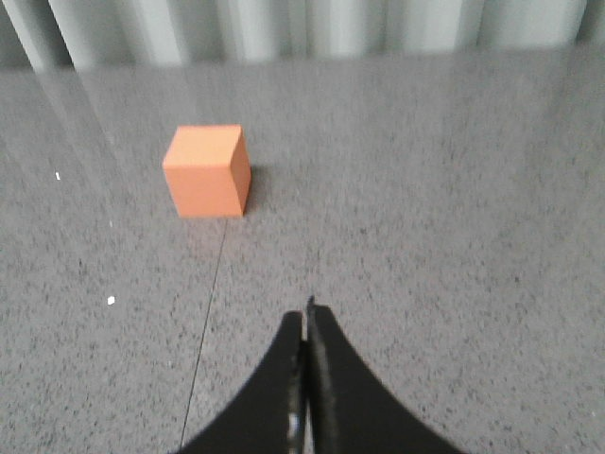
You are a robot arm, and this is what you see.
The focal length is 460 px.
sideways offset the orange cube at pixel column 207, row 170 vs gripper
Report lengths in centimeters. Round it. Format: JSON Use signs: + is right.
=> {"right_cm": -8}
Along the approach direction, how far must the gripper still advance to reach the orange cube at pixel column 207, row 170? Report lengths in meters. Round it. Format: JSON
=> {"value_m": 0.29}
